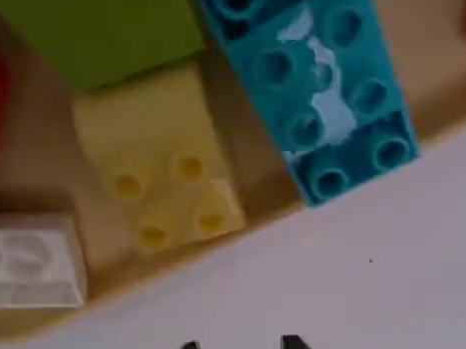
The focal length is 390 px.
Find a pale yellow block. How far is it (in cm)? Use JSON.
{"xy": [160, 165], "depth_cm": 9.8}
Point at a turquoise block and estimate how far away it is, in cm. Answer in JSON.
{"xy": [314, 85], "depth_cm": 8.8}
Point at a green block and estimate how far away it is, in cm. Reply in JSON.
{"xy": [95, 26], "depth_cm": 7.6}
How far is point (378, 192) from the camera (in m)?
0.131
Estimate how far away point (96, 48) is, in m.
0.080
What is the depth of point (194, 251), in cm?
12.3
